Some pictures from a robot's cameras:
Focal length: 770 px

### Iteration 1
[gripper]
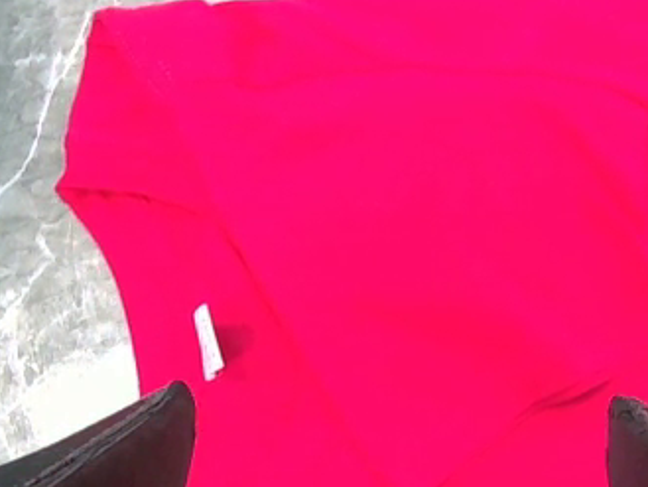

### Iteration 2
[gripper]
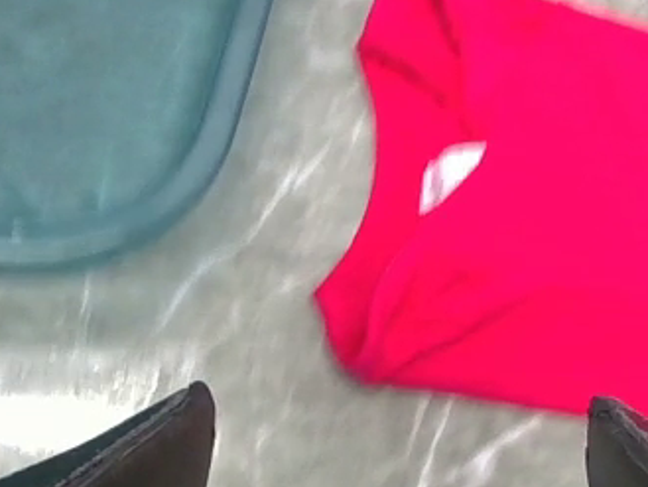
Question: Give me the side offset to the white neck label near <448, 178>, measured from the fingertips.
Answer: 1.3 centimetres to the right.

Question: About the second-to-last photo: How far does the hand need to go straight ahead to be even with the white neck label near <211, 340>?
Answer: 10.8 centimetres or so.

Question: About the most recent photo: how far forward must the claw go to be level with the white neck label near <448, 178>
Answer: About 24.6 centimetres along the axis.

